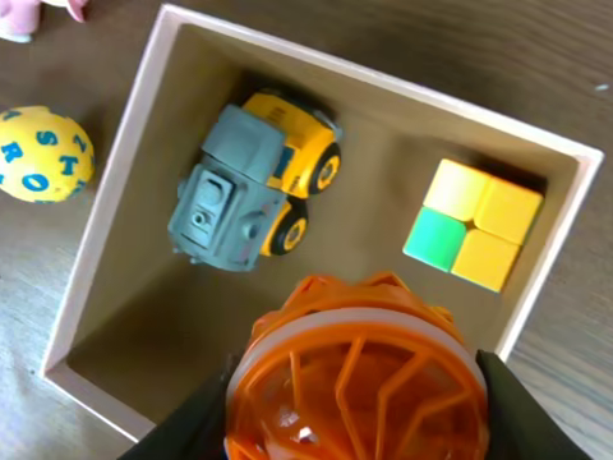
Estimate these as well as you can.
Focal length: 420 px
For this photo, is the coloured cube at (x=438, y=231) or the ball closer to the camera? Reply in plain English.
Between the coloured cube at (x=438, y=231) and the ball, the one more in the foreground is the coloured cube.
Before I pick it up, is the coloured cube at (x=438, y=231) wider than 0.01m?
Yep
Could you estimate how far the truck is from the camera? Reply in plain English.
The z-distance from the camera to the truck is 0.207m.
